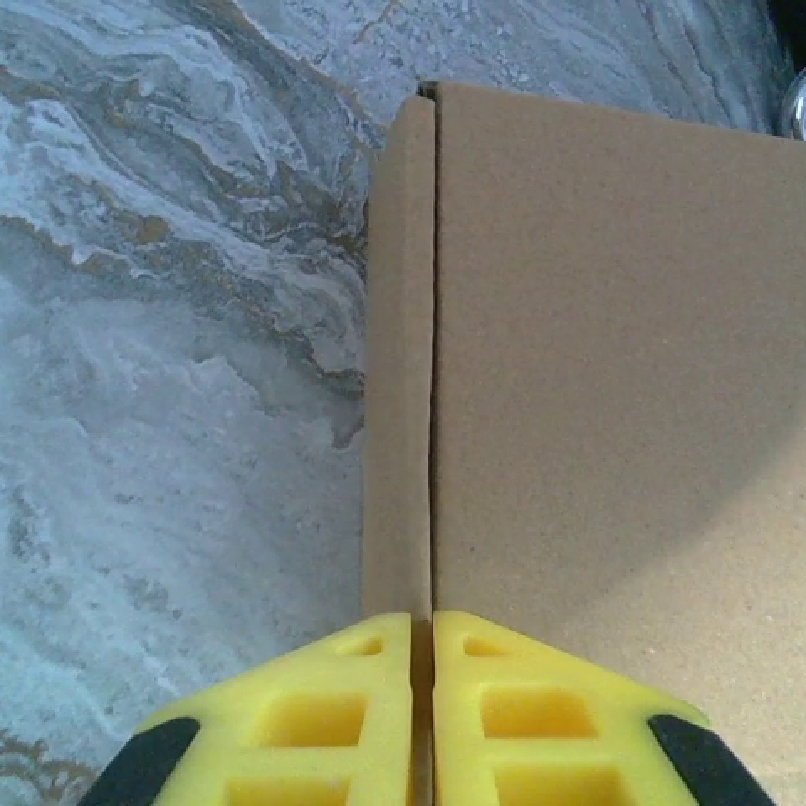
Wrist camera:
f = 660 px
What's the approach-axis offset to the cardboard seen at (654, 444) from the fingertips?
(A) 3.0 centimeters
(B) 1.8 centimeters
A
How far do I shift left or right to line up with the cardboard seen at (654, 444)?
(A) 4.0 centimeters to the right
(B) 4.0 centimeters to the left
A
